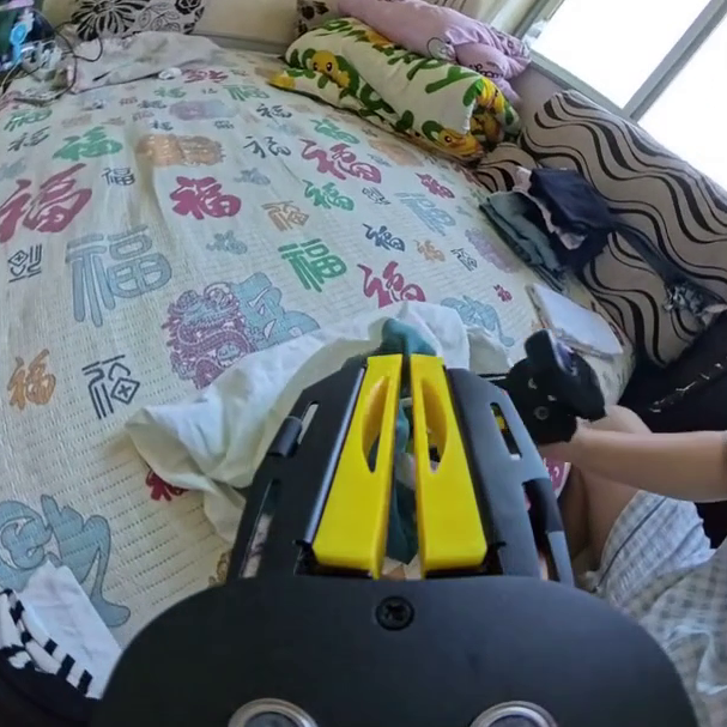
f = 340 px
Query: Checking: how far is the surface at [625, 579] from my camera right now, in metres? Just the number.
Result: 0.347
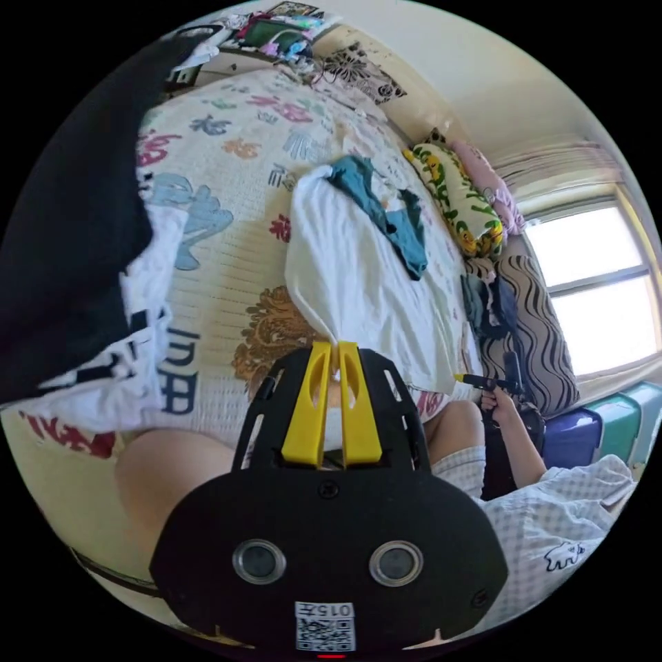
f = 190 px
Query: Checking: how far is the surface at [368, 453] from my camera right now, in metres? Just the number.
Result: 0.061
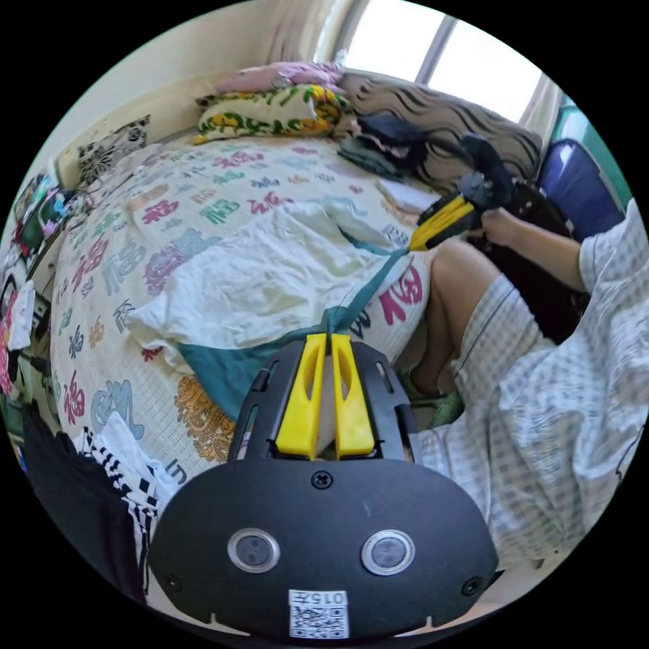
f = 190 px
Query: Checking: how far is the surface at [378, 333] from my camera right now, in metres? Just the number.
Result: 0.355
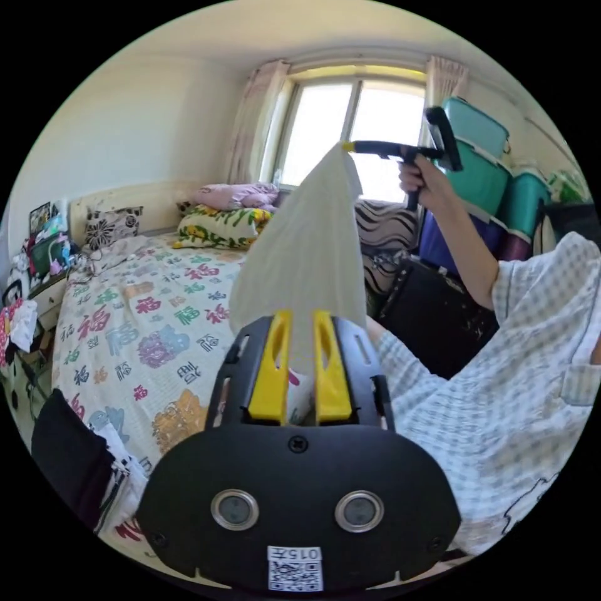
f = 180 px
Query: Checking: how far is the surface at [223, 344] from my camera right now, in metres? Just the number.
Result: 0.595
